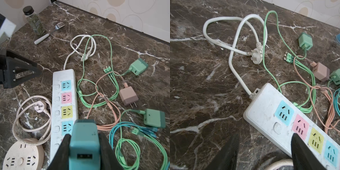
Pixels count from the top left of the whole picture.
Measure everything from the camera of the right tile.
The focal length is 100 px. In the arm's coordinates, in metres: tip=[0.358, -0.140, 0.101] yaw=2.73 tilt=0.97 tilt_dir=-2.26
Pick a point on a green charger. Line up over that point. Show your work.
Green charger: at (305, 40)
Spot straight below the gripper: (244, 137)
Offset right in the picture ≈ 0.166 m
Offset up in the picture ≈ 0.261 m
Picture right, in the arm's axes = (cos(yaw), sin(yaw)) = (cos(2.73), sin(2.73)) = (-0.916, 0.400)
Picture up, in the arm's axes = (-sin(yaw), cos(yaw)) = (-0.400, -0.916)
Move = offset right × picture right + offset up × picture up = 0.166 × (-0.916, 0.400) + 0.261 × (-0.400, -0.916) = (-0.256, -0.173) m
Target = tip + move = (0.358, -0.140) + (-0.256, -0.173) = (0.102, -0.313) m
Length of the move = √((-0.256)² + (-0.173)²) = 0.309 m
Lined up to begin with (within 0.02 m)? 0.309 ≥ 0.02, so no
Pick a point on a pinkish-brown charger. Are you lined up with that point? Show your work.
Pinkish-brown charger: at (321, 71)
Spot straight below the gripper: (244, 137)
Offset right in the picture ≈ 0.211 m
Offset up in the picture ≈ 0.162 m
Picture right, in the arm's axes = (cos(yaw), sin(yaw)) = (cos(2.73), sin(2.73)) = (-0.916, 0.400)
Picture up, in the arm's axes = (-sin(yaw), cos(yaw)) = (-0.400, -0.916)
Move = offset right × picture right + offset up × picture up = 0.211 × (-0.916, 0.400) + 0.162 × (-0.400, -0.916) = (-0.258, -0.064) m
Target = tip + move = (0.358, -0.140) + (-0.258, -0.064) = (0.100, -0.204) m
Length of the move = √((-0.258)² + (-0.064)²) = 0.266 m
Lined up (within 0.02 m)? 0.266 ≥ 0.02, so no
